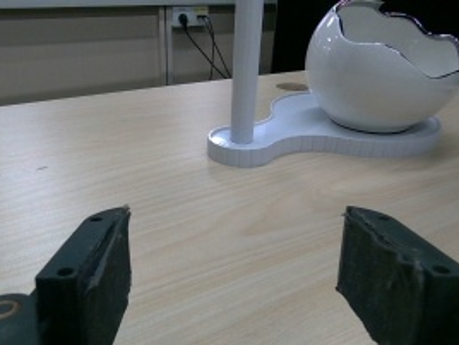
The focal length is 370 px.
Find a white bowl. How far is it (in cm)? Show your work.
Pixel: (384, 69)
Edge pixels: (312, 41), (445, 103)
Size in pixels = sqrt((445 - 312)^2 + (103 - 41)^2) = 147 px
Actual size ≈ 12.2 cm
Depth = focal length * actual size / size in pixels = 370 * 12.2 / 147 = 30.7 cm
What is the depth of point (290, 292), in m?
0.181
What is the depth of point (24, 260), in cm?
19.7
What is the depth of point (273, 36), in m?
1.703
